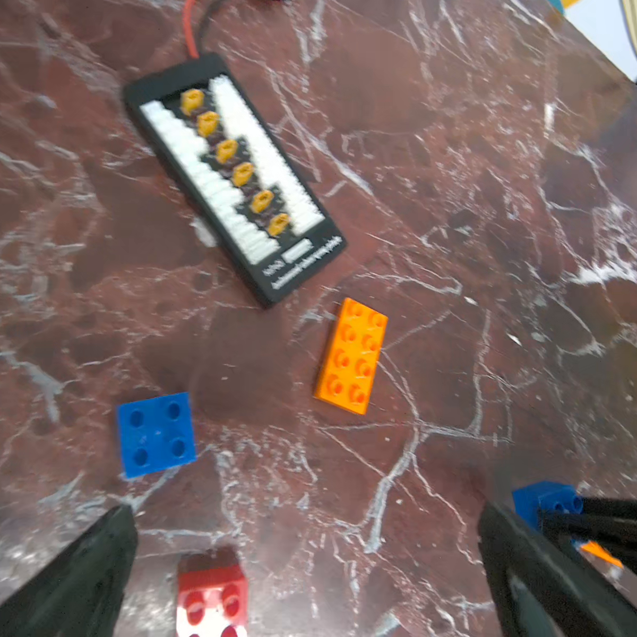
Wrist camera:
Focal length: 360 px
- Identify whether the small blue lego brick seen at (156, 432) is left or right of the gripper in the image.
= left
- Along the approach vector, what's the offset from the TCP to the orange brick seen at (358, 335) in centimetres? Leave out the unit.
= 13.8
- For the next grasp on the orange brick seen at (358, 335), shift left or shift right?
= right
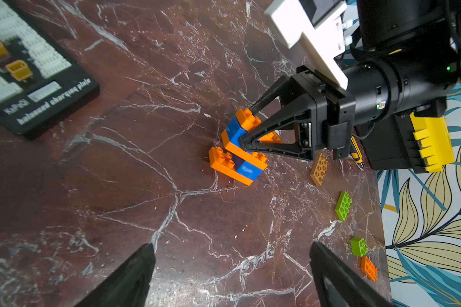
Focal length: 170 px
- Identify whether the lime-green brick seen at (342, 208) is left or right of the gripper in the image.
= right
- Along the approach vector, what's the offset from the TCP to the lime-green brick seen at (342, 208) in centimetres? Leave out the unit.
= 24.3
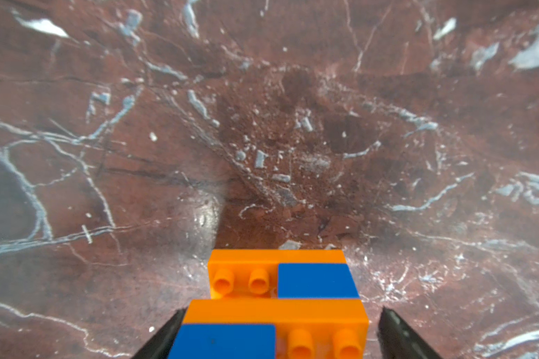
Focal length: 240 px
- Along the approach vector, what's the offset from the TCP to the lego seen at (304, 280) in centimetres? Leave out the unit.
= 0.5
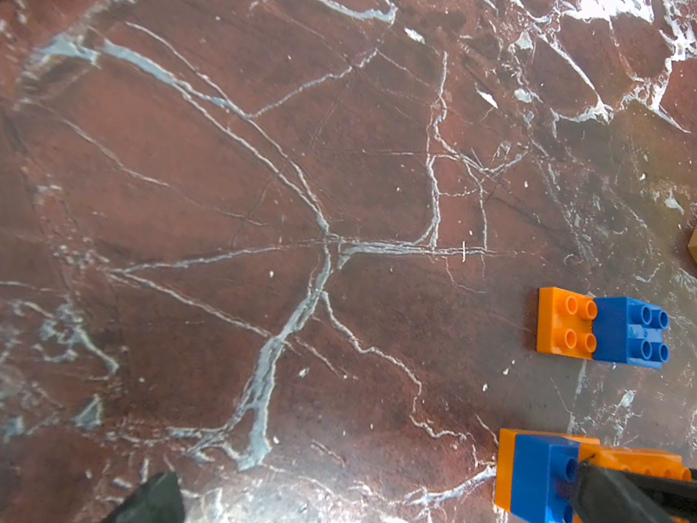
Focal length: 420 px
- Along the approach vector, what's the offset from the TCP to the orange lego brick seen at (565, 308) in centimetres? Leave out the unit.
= 11.5
